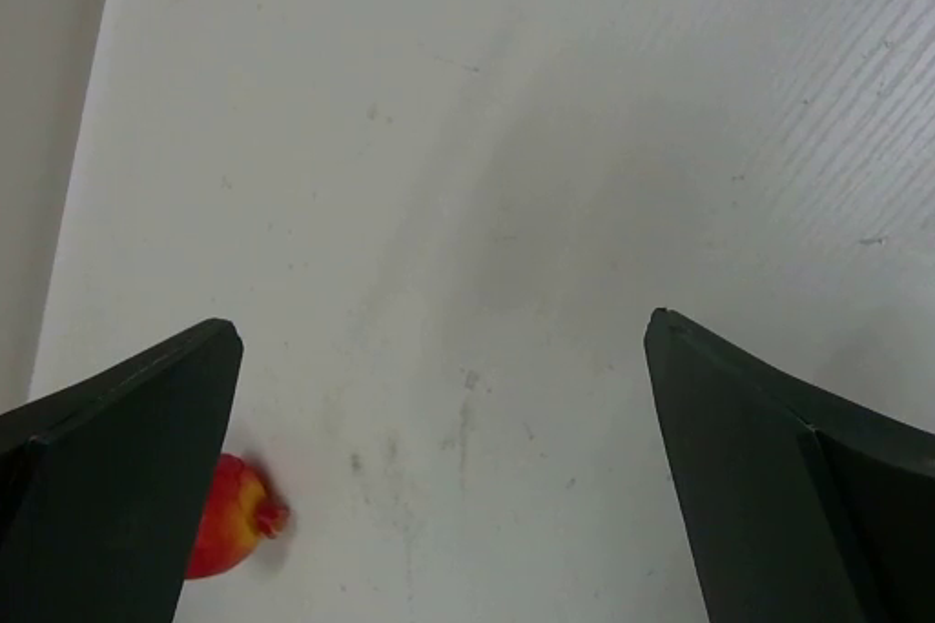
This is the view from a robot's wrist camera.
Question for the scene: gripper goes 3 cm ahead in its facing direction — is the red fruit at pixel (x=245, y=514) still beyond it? yes
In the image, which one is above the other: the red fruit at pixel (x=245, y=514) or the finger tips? the finger tips
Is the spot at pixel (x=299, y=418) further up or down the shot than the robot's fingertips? down
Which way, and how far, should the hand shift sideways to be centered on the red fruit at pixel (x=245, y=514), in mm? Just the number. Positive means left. +114
